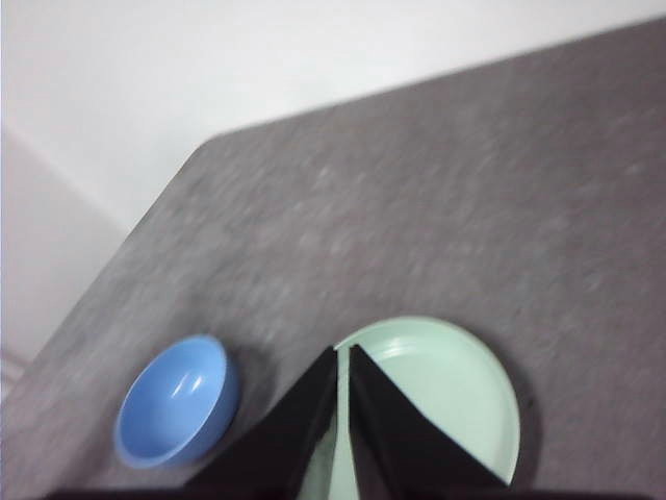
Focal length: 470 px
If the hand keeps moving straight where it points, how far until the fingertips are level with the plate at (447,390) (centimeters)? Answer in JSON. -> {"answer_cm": 21.4}
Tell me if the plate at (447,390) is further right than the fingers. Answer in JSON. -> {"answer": true}
